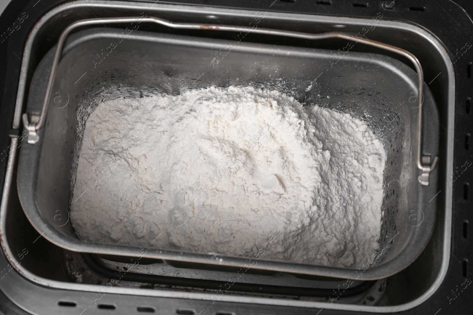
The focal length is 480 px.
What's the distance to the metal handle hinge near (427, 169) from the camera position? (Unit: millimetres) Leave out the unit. 225
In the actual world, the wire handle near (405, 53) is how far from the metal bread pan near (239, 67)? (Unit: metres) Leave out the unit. 0.084
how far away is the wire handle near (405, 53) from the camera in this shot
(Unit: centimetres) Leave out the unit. 23.6
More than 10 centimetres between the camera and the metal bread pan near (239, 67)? Yep.
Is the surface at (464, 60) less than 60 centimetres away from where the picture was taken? Yep.
